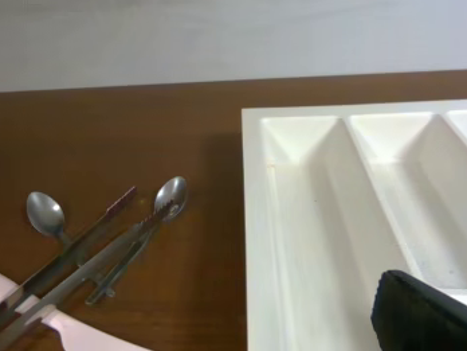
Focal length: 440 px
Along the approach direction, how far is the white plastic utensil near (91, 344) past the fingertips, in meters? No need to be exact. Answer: 0.12
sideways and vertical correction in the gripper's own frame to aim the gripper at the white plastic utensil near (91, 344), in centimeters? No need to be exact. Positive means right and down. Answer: [-5, 16]
